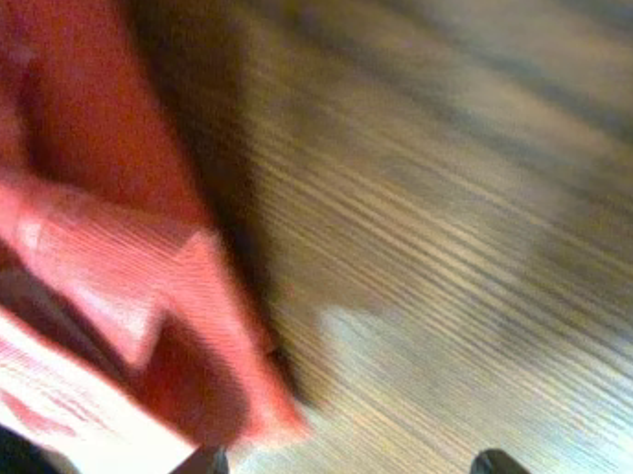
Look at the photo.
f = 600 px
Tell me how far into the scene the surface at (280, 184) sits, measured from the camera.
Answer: 12 centimetres
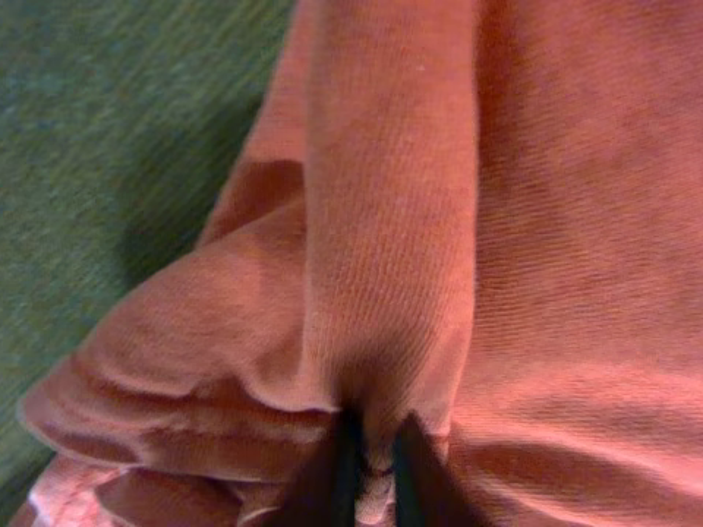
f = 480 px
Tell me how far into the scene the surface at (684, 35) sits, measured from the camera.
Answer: 7 centimetres
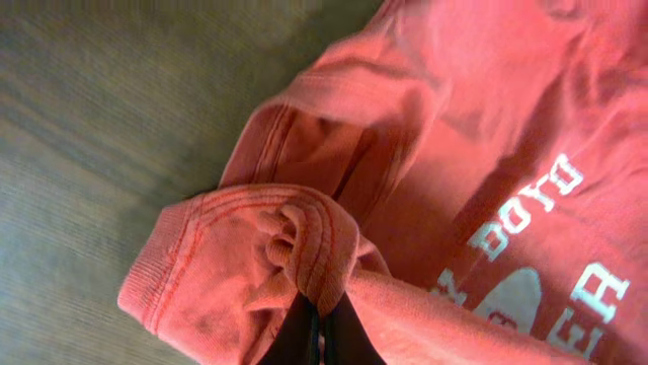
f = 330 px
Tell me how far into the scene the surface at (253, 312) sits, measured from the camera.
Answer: 17 centimetres
